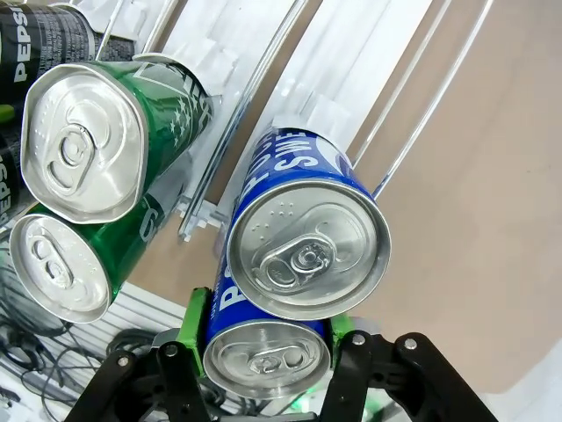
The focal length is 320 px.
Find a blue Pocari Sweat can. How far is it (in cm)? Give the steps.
Location: (309, 245)
Opposite edges: (237, 205), (389, 254)
Size in the image = sqrt((389 - 237)**2 + (254 - 205)**2) = 160 px
Real size ~ 4.6 cm
Depth = focal length * real size / size in the image = 320 * 4.6 / 160 = 9.2 cm
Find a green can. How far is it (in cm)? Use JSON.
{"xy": [71, 265], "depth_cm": 10.0}
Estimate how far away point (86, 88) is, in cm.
7.3
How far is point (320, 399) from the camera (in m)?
0.531
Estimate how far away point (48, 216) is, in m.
0.089
